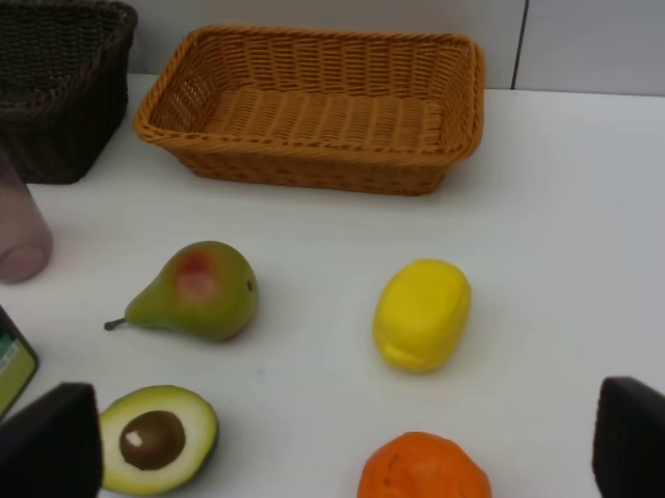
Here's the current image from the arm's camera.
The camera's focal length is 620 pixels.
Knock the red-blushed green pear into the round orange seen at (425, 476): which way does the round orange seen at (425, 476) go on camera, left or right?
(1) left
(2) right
2

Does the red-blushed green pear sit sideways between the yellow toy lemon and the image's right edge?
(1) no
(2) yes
1

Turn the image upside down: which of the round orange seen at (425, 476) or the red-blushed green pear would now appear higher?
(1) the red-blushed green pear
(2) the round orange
2

